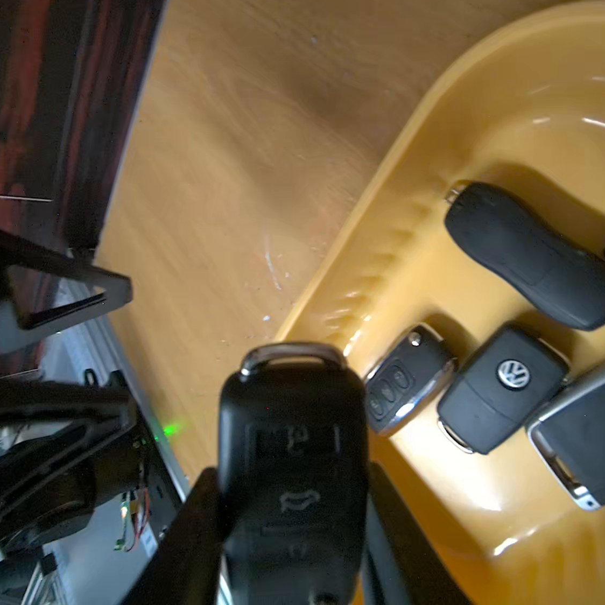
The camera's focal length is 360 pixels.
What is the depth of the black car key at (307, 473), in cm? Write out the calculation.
Real size ≈ 3.1 cm
Opposite edges: (217, 473), (368, 473)
Size in pixels = 368 − 217 = 151 px
Depth = focal length × real size / size in pixels = 360 × 3.1 / 151 = 7.4 cm
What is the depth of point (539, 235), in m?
0.154
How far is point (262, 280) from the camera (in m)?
0.295
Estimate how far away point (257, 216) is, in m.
0.295
